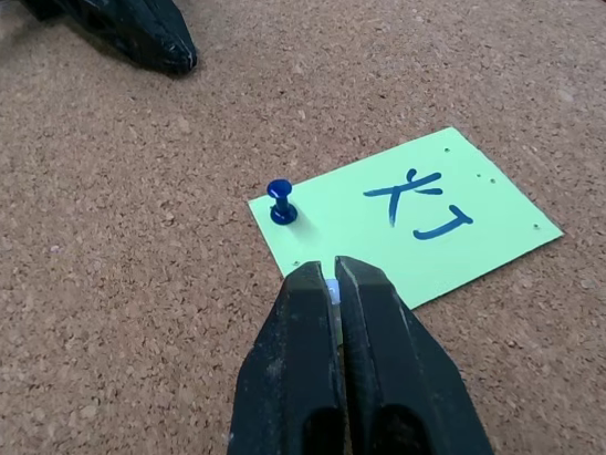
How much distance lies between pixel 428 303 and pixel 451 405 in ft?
0.172

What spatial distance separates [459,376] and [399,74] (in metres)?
0.127

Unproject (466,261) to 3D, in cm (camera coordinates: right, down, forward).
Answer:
(4.3, 0.9, 11.8)

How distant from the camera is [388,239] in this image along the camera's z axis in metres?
0.122

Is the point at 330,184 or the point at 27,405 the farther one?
the point at 330,184

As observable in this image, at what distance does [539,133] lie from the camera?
146mm

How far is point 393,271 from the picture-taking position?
4.58 inches

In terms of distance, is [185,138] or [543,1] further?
[543,1]

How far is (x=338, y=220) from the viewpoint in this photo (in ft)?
0.413

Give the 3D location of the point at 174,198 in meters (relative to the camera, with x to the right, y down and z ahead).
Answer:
(-0.039, -0.009, 0.130)

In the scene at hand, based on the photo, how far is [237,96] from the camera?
0.157 m

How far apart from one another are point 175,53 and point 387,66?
79 mm

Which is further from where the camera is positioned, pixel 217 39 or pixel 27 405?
pixel 217 39

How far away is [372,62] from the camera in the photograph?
6.61 inches

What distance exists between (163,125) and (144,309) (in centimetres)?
6.8

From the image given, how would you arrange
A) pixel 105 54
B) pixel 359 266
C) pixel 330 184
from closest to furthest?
1. pixel 359 266
2. pixel 330 184
3. pixel 105 54

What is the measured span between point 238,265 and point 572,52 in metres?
0.154

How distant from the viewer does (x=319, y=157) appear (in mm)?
140

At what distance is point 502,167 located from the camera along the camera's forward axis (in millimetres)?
138

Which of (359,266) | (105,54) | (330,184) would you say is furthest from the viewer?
(105,54)

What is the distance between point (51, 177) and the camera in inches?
5.32

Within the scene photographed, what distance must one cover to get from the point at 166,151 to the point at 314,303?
0.088 metres

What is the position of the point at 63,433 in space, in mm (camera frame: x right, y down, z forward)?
(-53, 45, 93)
